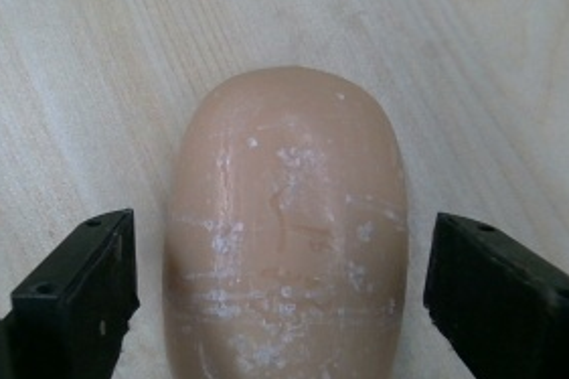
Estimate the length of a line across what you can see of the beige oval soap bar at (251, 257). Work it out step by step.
True size ≈ 5.5 cm
Edge pixels: (165, 257), (405, 257)
Size in pixels = 405 − 165 = 240 px
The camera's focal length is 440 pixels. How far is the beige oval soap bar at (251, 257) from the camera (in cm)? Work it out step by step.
Distance from the camera = focal length × true size / size in pixels = 440 × 5.5 / 240 = 10.1 cm
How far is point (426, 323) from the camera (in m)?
0.12
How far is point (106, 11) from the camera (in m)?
0.12
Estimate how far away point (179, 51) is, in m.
0.12
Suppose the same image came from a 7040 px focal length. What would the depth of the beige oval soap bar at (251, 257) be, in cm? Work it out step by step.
Distance from the camera = focal length × true size / size in pixels = 7040 × 5.5 / 240 = 161.3 cm
